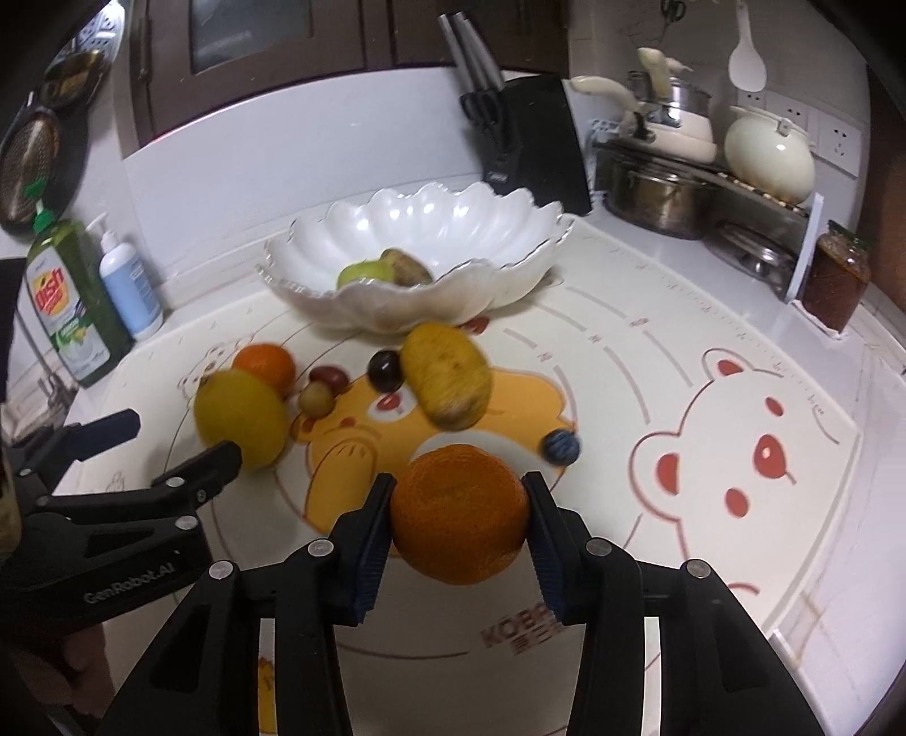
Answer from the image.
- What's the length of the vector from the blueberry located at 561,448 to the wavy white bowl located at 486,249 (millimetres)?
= 263
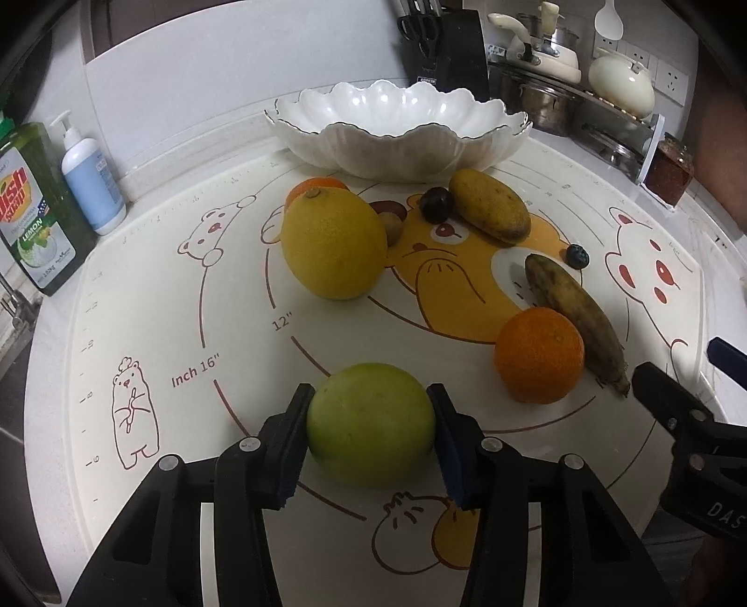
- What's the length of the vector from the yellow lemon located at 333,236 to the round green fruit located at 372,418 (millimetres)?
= 78
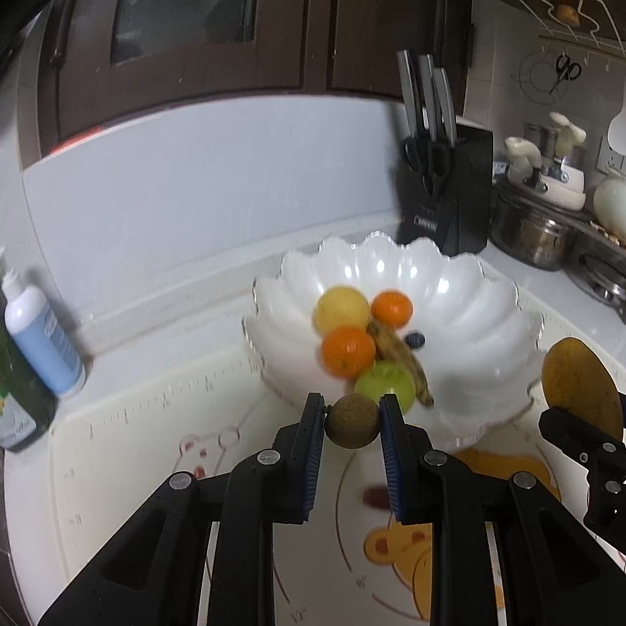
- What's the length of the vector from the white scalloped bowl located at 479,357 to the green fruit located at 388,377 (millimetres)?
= 133
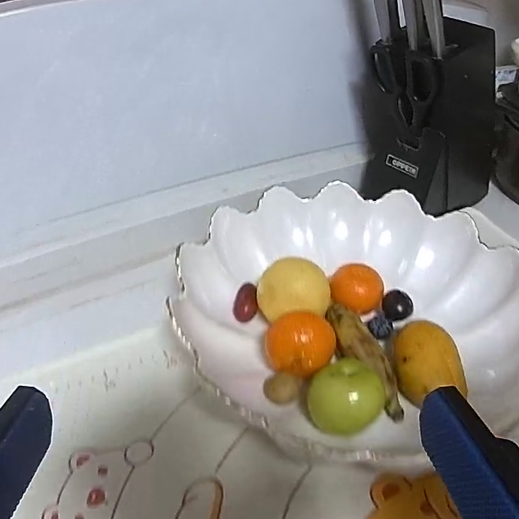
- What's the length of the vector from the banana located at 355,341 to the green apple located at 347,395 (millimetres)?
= 60
